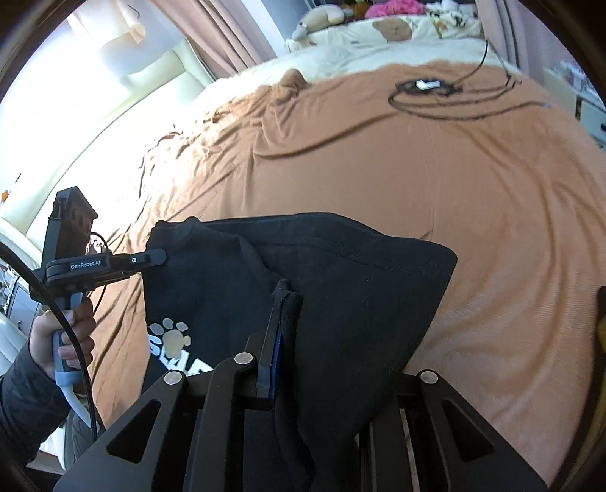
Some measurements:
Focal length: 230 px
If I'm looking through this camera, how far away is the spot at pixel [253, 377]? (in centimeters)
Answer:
7.5 cm.
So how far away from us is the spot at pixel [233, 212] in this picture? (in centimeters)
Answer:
41.8 cm.
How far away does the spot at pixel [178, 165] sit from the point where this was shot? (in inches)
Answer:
28.5 in.
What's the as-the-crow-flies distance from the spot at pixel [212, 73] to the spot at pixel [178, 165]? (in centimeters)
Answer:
119.9 cm.
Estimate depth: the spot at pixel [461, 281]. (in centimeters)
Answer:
20.5 cm.
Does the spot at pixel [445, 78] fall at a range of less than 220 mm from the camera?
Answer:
No.
